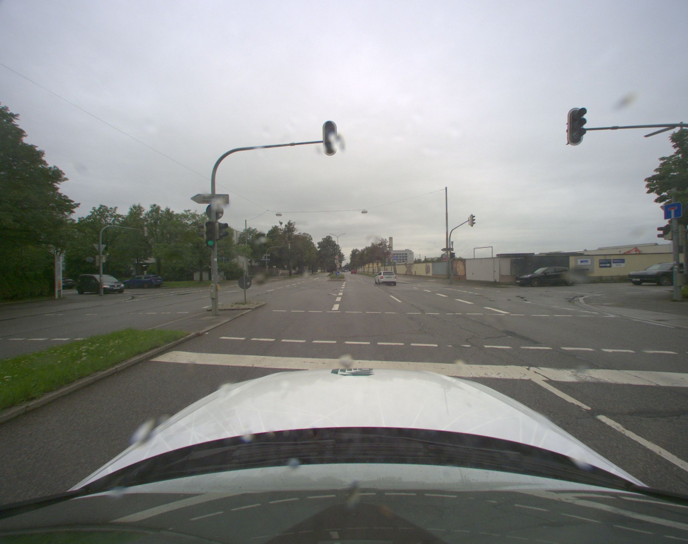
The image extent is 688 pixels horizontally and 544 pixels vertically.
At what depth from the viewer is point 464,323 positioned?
7275 millimetres

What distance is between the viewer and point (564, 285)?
70.6 ft

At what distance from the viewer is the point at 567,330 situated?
6321mm

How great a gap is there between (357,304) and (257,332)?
5590 mm

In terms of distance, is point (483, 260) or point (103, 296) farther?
point (483, 260)

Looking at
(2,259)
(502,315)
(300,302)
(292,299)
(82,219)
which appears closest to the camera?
(502,315)

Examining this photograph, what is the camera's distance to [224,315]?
29.2 ft

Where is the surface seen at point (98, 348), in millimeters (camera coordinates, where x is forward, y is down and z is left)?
(4311, 1288, 4186)

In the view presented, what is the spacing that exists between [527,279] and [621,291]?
6290mm

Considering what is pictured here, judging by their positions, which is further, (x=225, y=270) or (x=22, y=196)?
(x=225, y=270)

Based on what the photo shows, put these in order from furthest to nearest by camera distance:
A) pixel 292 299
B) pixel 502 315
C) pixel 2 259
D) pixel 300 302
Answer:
pixel 2 259, pixel 292 299, pixel 300 302, pixel 502 315

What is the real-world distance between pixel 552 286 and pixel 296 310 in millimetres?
21875

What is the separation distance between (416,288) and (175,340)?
18.5 m

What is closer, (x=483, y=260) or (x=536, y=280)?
(x=536, y=280)

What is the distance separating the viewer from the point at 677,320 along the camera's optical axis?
7313mm

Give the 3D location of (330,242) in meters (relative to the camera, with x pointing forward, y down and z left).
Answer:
(72.81, -7.79, 5.09)

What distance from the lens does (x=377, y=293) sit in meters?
17.0

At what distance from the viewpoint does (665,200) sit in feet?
39.5

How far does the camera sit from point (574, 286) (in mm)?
19983

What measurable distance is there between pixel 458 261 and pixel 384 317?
80.5 feet

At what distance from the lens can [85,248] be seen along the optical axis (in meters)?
34.0

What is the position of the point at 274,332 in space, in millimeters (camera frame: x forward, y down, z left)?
(6347, 1516, 1847)

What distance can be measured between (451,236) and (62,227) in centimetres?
2955
